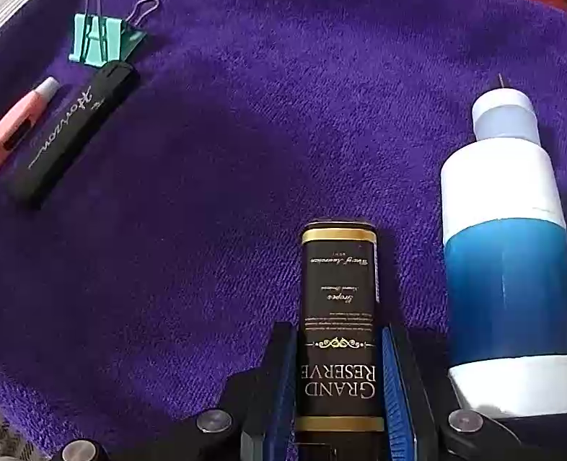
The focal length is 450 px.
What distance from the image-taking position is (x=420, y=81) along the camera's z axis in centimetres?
16.7

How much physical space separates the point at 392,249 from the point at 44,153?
15.0cm

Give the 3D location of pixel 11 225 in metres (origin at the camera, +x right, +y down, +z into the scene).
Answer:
(-0.122, -0.002, 0.171)

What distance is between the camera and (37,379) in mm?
137

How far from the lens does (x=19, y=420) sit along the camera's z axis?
101 millimetres

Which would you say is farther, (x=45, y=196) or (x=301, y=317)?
(x=45, y=196)

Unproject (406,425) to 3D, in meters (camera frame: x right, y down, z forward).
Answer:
(0.022, 0.037, 0.075)

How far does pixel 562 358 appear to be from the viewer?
3.22 inches

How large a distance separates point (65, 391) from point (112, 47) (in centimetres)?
15.9

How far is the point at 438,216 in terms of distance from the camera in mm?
140

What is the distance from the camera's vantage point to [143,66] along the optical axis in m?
0.200

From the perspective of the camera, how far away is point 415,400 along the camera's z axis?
8.0 cm

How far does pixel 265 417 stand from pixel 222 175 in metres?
0.102

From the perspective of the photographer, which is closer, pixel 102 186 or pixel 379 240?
pixel 379 240

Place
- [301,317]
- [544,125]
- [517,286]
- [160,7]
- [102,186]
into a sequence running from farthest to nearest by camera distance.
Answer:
[160,7] > [102,186] > [544,125] > [301,317] > [517,286]

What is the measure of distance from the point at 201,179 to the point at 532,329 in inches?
4.80

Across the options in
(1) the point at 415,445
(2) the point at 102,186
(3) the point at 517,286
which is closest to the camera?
(1) the point at 415,445

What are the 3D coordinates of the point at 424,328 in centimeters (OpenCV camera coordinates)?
(4.1, 2.9, 12.5)

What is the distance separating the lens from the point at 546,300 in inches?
3.53

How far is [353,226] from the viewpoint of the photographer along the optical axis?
0.133 metres

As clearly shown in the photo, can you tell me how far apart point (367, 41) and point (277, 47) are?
0.134 ft

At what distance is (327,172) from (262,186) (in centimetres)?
2.3

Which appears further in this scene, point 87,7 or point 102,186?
point 87,7
